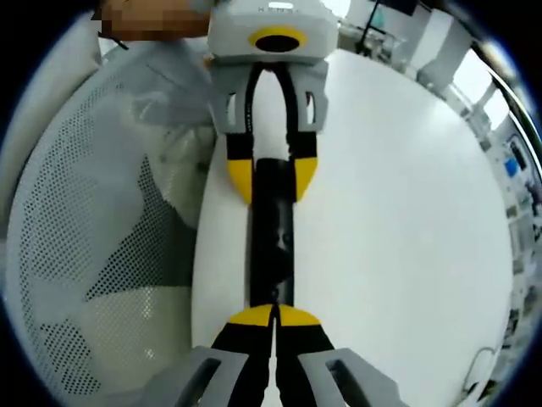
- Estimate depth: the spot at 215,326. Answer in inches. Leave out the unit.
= 5.4
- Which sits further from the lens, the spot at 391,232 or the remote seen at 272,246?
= spot at 391,232
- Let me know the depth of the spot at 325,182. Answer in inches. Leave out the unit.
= 7.6
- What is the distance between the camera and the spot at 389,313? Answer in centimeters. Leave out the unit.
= 14.8
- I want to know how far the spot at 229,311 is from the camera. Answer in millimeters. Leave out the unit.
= 143
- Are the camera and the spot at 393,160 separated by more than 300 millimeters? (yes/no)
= no
